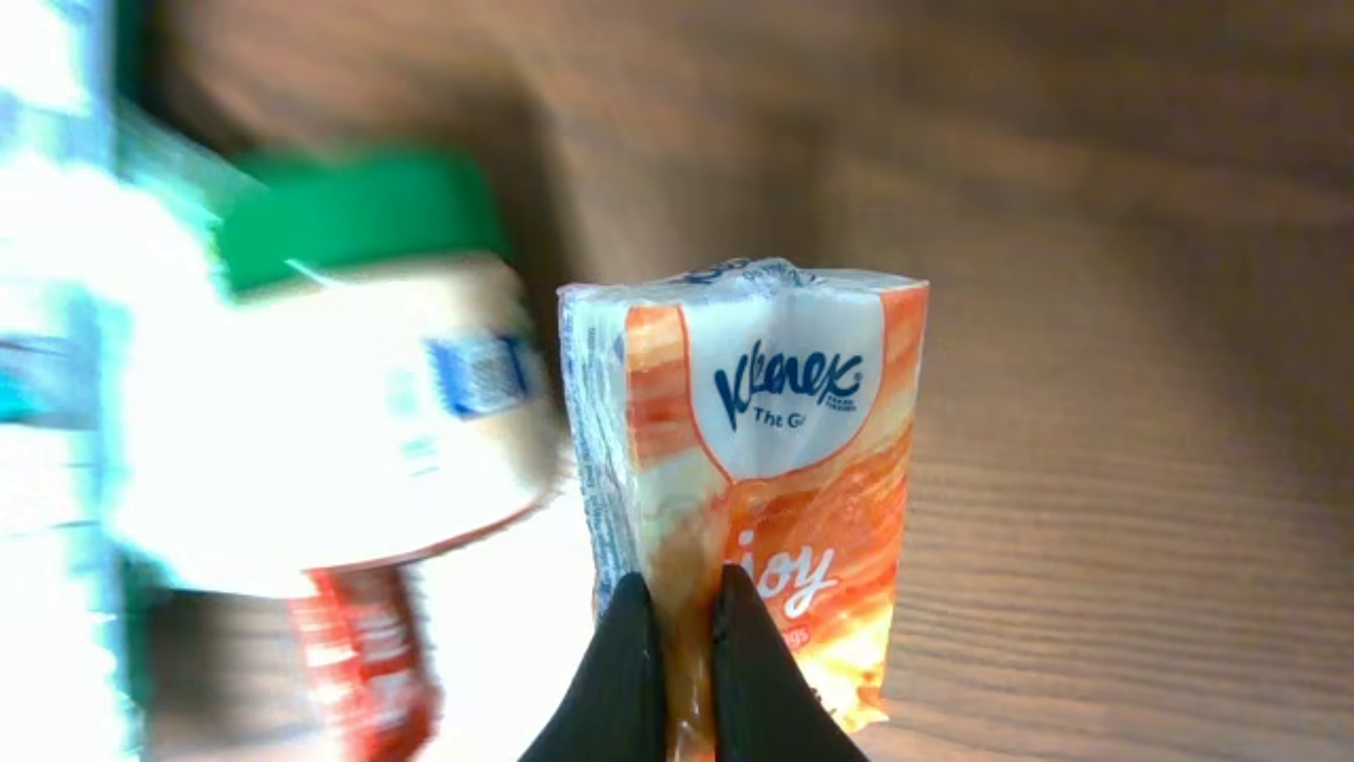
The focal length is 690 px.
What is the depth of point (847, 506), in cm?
9.6
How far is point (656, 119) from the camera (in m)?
0.192
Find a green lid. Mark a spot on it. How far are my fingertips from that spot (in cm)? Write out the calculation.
Where the fingertips would meet: at (669, 630), depth ≈ 9.5 cm
Green lid: at (388, 204), depth ≈ 13.8 cm
Ahead = object depth − fingertip depth = 13.8 − 9.5 = 4.3 cm
Right of the fingertips ≈ -5.7 cm
Down from the fingertips ≈ -7.0 cm
Total distance = √(ahead² + right² + down²) = √(4.3² + (-5.7)² + (-7.0)²) = 10.0 cm
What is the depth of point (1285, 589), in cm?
20.8
